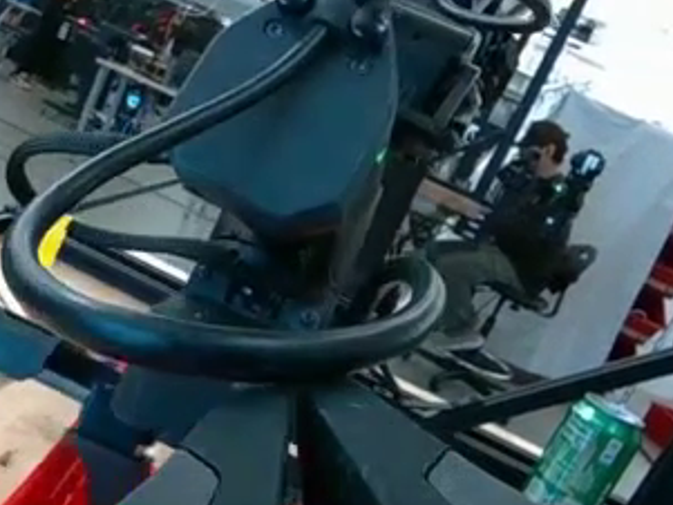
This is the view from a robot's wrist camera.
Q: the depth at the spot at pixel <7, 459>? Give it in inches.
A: 16.2 in
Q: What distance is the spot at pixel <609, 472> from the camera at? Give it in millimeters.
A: 715 mm
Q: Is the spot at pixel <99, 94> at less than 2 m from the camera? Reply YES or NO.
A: NO
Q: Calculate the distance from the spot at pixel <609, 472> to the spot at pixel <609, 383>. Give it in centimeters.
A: 9.0 cm
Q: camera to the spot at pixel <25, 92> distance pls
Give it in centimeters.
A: 484.7 cm
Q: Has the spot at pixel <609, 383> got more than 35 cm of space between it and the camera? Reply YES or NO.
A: YES
